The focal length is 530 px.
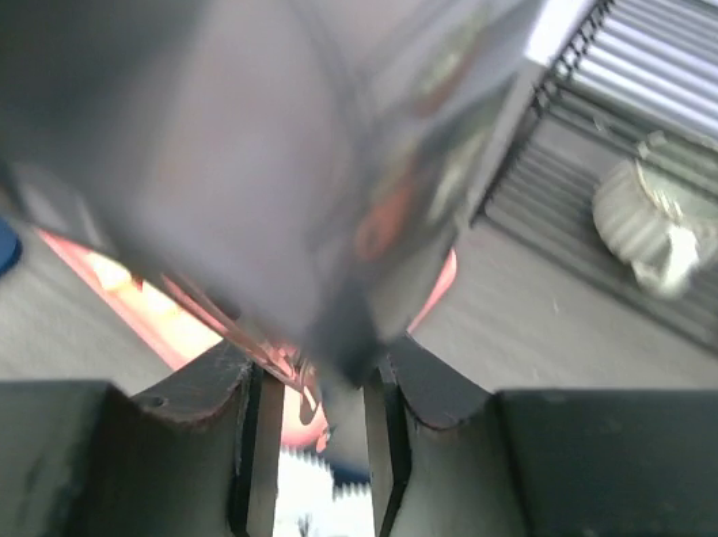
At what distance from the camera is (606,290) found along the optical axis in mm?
443

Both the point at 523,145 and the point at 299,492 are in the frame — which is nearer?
the point at 299,492

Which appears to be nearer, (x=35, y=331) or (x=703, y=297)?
(x=35, y=331)

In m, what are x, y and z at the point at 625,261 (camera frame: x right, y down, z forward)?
(0.207, -0.006, 0.423)

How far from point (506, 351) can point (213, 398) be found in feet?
1.185

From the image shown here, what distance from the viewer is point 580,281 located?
0.446 m

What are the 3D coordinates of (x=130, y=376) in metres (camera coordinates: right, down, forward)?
(-0.163, 0.077, 0.373)

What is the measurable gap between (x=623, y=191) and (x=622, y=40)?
0.756ft

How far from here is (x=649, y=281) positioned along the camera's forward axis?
399 mm

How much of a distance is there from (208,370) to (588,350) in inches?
15.25

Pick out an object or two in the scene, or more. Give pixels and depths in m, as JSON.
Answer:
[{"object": "striped cup", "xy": [658, 216], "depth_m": 0.380}]

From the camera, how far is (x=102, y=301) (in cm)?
39.7

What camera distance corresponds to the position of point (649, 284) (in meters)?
0.400

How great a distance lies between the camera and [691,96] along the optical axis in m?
0.538

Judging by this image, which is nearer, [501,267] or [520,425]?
[520,425]

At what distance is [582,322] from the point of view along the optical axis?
16.90 inches

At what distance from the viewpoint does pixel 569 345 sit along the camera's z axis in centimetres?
41.9

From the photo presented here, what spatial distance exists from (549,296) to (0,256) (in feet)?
1.440
